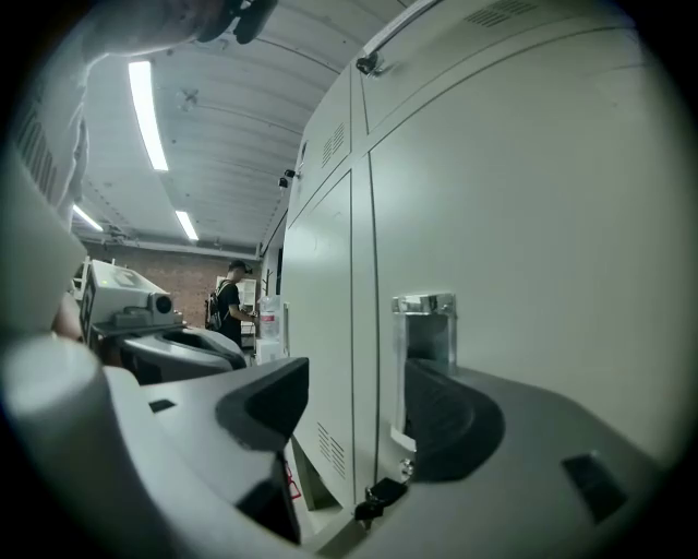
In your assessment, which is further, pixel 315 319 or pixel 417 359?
pixel 315 319

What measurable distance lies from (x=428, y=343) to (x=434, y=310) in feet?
0.07

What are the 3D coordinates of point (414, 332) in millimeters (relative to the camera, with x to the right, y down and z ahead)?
(35, 34, 94)

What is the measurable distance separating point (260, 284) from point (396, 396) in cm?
482.9

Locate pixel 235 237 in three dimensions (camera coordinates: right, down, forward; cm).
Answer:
(-305.3, -99.4, 355.2)

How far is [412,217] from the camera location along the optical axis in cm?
10.4

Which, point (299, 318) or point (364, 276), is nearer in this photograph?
point (364, 276)

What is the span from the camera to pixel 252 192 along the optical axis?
2137mm

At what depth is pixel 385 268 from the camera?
4.72 inches

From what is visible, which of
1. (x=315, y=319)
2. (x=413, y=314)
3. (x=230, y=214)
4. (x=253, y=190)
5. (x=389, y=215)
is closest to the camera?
(x=413, y=314)

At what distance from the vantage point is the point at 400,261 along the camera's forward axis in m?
0.11

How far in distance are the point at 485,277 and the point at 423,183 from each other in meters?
0.07

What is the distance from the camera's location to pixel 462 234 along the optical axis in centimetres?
7.7

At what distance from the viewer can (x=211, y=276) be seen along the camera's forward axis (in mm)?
3424

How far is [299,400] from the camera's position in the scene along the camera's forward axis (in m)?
0.07

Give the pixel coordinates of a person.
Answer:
[229, 306]

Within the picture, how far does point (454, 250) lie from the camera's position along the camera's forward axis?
0.08 meters

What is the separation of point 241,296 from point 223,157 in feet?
11.17
